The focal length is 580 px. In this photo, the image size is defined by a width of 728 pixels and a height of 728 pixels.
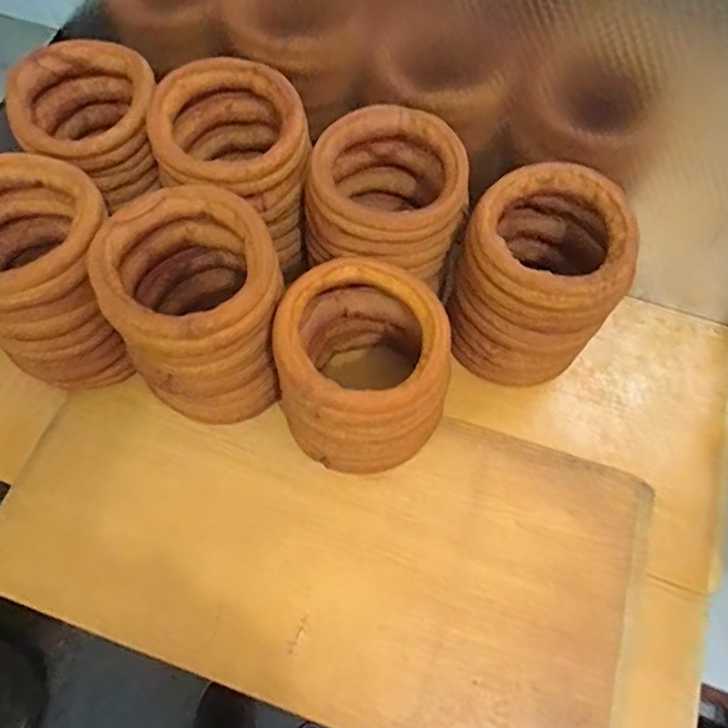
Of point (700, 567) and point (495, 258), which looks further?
point (700, 567)

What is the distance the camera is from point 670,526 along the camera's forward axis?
30.16 inches

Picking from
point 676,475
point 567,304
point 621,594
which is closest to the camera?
point 567,304

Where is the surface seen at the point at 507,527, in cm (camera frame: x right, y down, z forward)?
(18.6, 21.2, 75.4)

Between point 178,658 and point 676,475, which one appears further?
point 676,475

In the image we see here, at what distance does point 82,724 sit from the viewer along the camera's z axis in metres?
1.342

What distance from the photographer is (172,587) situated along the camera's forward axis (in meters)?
0.744

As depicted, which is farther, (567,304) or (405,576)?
(405,576)

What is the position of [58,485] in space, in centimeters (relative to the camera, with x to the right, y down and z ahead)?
(-41.4, 16.4, 78.9)

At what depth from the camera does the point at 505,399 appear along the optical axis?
0.850 m

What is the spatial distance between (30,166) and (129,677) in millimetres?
1209

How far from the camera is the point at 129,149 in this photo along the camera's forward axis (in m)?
0.791

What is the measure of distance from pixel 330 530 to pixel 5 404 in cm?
49.9

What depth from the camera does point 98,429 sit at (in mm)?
820

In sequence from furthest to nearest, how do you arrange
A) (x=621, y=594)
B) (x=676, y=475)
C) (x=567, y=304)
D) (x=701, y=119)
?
1. (x=701, y=119)
2. (x=676, y=475)
3. (x=621, y=594)
4. (x=567, y=304)

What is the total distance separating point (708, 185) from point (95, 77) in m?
0.952

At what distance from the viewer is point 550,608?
721mm

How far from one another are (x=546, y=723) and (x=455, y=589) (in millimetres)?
175

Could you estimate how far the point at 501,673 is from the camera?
0.700m

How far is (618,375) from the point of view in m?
0.864

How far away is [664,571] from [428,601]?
0.301 meters

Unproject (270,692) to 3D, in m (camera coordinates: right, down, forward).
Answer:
(-0.109, 0.383, 0.680)

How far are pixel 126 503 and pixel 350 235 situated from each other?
46.5cm
